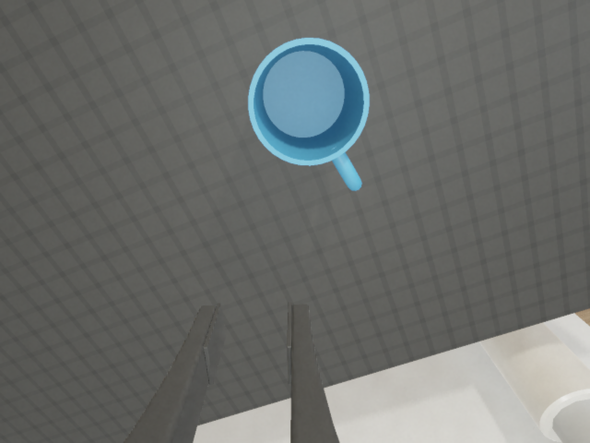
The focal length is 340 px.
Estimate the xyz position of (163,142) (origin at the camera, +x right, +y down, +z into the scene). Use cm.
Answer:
(-10.7, -6.4, 28.1)

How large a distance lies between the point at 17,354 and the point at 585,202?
584 mm

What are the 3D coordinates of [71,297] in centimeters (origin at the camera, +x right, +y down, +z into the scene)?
(-22.1, 7.5, 34.1)

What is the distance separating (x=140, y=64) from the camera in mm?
257

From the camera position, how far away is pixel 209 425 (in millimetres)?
699

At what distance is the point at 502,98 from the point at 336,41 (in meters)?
0.14

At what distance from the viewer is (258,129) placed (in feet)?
0.66

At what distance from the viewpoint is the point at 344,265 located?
0.33 meters

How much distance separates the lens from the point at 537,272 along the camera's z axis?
337mm

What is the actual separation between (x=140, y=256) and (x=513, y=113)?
1.128 feet

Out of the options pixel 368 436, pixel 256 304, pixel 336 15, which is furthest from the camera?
pixel 368 436

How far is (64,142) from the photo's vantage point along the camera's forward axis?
0.28 meters

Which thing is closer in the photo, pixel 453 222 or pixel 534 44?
pixel 534 44

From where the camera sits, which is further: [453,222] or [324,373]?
[324,373]

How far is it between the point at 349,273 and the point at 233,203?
130 millimetres

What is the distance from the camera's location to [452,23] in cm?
24.9

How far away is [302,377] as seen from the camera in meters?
0.10
